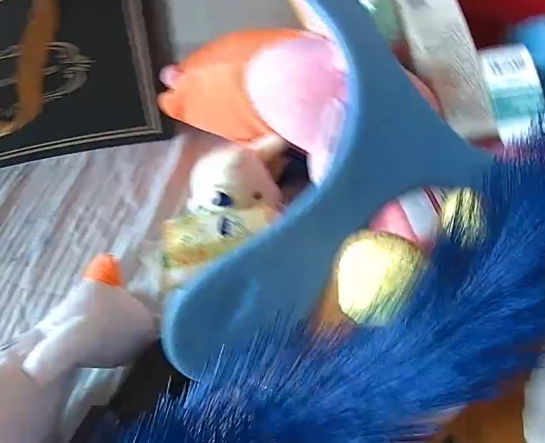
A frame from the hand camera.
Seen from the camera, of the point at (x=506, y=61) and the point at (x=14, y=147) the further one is the point at (x=14, y=147).
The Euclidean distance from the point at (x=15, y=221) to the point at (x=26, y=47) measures 13.8 centimetres.
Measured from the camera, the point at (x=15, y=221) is 26.4 centimetres away.
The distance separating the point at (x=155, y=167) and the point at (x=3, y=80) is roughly 14.7 centimetres.
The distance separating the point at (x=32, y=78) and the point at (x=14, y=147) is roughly 8.0 centimetres.
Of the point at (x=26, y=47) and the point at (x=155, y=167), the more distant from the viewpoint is the point at (x=155, y=167).
